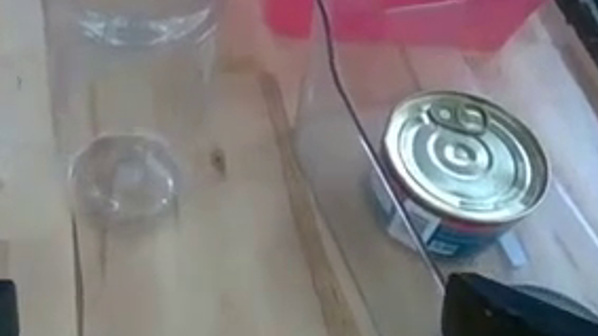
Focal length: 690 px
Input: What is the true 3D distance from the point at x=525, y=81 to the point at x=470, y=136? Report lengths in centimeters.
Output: About 12.6 cm.
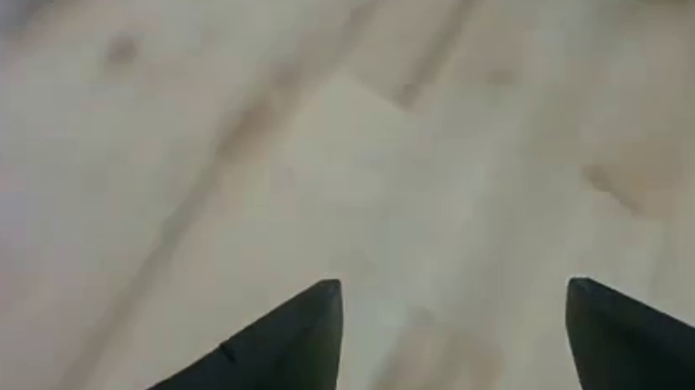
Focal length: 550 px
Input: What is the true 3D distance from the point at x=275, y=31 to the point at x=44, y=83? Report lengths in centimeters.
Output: About 10.3 cm.
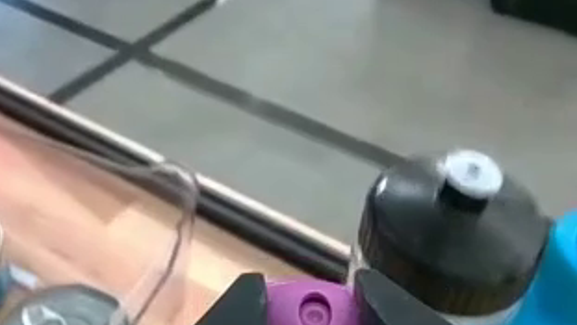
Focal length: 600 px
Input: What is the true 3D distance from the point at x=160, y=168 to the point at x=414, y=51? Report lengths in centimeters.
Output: About 199.4 cm.
